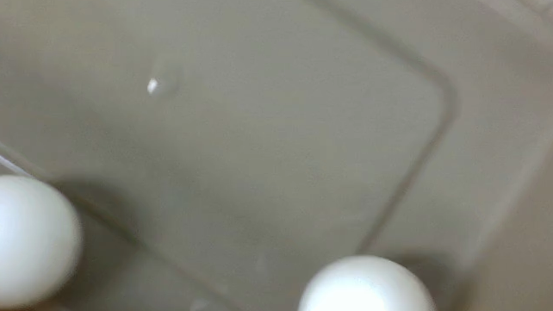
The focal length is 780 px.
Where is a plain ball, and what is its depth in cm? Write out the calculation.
Pixel: (6, 235)
Opposite edges: (3, 175), (12, 308)
Apparent size = √((12 − 3)² + (308 − 175)²) = 133 px
Real size ≈ 3.9 cm
Depth = focal length × real size ÷ apparent size = 780 × 3.9 ÷ 133 = 22.9 cm
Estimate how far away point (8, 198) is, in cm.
22.8
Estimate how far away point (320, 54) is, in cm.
27.5
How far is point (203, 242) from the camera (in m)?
0.270
